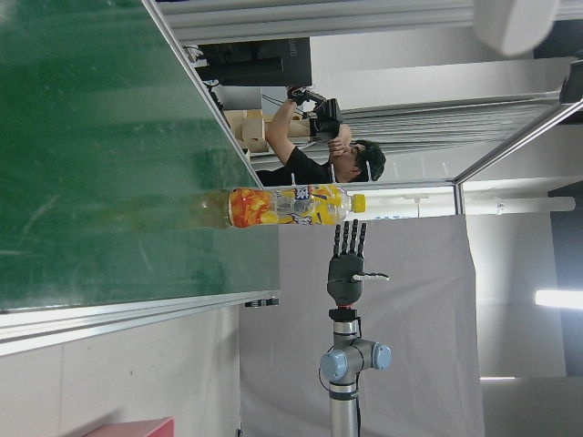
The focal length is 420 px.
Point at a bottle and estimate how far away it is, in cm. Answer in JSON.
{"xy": [308, 204], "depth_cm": 72.7}
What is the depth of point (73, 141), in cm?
24.9
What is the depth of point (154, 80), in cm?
38.4
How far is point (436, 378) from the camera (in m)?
1.60
